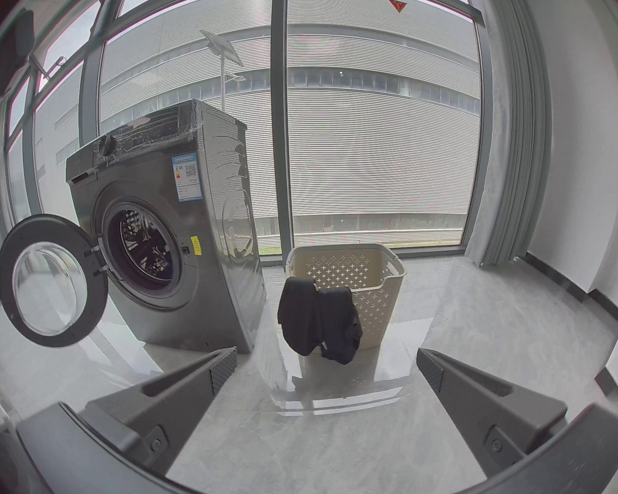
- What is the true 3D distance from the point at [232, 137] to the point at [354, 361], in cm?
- Approximately 89.5 centimeters
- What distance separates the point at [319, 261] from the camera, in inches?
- Approximately 30.6 inches
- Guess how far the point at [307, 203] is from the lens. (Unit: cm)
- Approximately 124.9 centimeters
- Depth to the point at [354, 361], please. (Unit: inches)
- Approximately 25.2 inches
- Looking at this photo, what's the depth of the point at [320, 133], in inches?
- Approximately 42.0 inches
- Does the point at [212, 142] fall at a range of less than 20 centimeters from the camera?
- No
